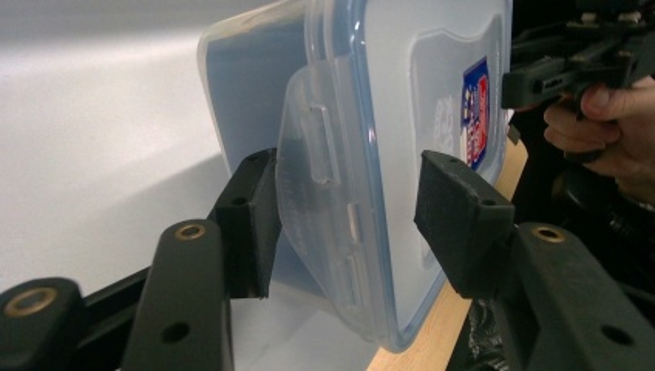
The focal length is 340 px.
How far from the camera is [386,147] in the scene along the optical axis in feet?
0.38

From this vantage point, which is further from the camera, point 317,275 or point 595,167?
point 595,167

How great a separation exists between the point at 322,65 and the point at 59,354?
3.46 inches

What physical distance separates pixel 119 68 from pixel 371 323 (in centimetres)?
16.8

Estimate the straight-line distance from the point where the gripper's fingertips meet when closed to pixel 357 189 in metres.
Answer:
0.007

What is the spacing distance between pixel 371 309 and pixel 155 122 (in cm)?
13.2

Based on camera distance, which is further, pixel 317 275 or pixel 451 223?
pixel 317 275

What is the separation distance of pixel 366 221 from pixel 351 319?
0.160 feet

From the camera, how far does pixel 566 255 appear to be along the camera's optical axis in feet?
0.21

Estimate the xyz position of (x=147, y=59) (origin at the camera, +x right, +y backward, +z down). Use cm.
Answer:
(-9.5, -17.6, -6.7)

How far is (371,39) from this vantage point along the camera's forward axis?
98 millimetres

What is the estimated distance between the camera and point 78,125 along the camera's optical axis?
0.14m

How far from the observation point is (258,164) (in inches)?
4.18

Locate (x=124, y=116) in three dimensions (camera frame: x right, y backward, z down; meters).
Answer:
(-0.094, -0.155, -0.032)

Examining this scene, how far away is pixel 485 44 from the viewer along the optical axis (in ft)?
0.65

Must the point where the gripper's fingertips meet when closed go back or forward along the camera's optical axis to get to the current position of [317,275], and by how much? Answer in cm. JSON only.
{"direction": "forward", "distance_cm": 2.8}

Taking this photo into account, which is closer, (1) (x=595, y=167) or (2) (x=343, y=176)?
(2) (x=343, y=176)

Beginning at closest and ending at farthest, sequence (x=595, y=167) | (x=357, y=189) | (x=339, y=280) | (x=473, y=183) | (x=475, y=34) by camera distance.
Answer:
(x=473, y=183)
(x=357, y=189)
(x=339, y=280)
(x=475, y=34)
(x=595, y=167)

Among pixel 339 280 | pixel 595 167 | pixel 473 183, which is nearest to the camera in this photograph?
pixel 473 183

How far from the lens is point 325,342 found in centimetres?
15.9

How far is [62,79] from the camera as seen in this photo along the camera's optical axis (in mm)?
146

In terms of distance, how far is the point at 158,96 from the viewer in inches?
6.71

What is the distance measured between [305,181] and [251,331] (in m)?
0.07

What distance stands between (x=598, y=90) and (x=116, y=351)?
27.3 centimetres

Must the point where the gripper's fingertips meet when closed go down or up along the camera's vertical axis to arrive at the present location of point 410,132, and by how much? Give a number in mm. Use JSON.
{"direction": "up", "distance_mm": 28}

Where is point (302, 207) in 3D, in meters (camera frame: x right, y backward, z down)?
(-0.009, -0.129, 0.009)

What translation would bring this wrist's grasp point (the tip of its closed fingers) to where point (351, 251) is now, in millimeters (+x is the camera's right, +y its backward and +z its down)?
(-1, -8, 17)
